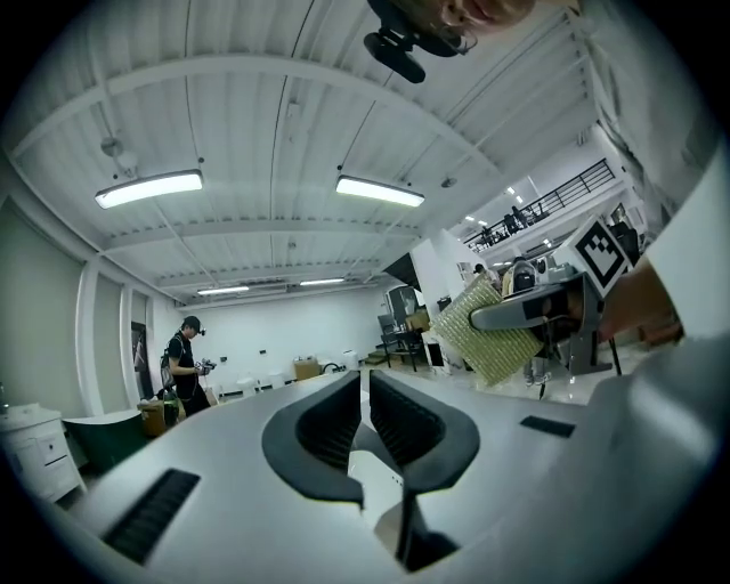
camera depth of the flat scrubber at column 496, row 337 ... 0.17 m.
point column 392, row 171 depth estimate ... 1.93 m.
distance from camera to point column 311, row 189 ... 1.93 m.
